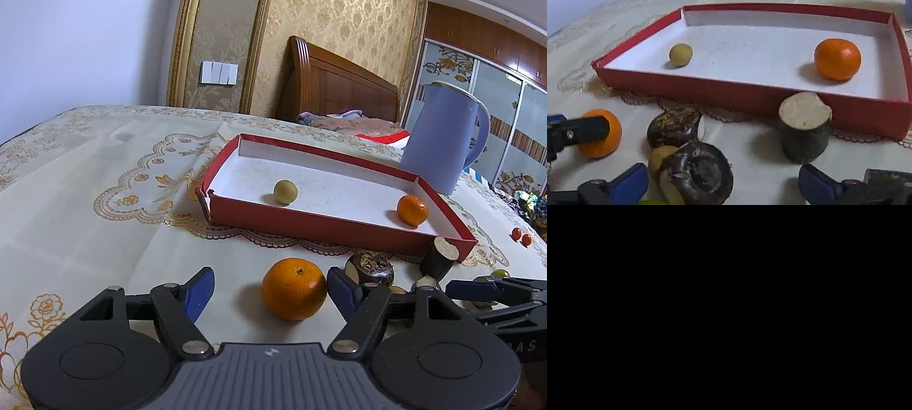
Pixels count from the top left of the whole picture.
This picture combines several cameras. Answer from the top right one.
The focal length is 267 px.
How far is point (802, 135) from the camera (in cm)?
15.2
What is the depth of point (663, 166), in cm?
14.3
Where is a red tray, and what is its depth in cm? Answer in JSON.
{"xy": [731, 91], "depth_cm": 20.3}
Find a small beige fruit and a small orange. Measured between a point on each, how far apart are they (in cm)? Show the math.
Small beige fruit: at (680, 54), depth ~ 29.4 cm
Small orange: at (837, 60), depth ~ 21.5 cm
Offset in the image plane ~ 14.8 cm
Depth offset = 29.4 - 21.5 = 7.9 cm
Distance = sqrt(offset in the image plane**2 + depth offset**2) = sqrt(14.8**2 + 7.9**2) = 16.8 cm
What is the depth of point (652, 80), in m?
0.240
